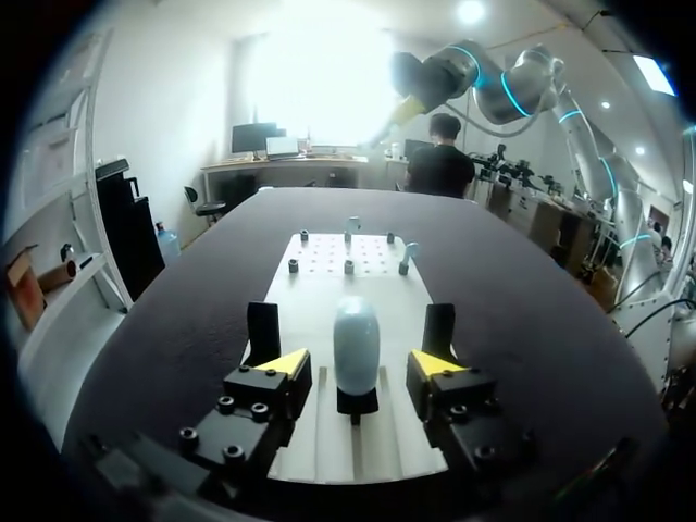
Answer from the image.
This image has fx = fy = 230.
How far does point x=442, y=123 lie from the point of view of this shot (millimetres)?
1247 mm
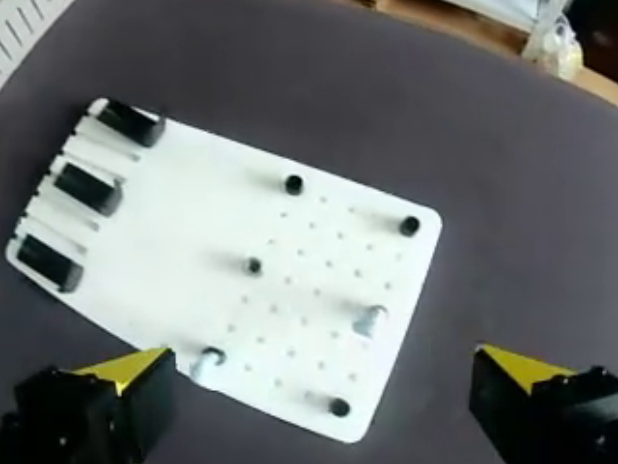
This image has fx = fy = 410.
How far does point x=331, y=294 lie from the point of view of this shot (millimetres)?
250 mm
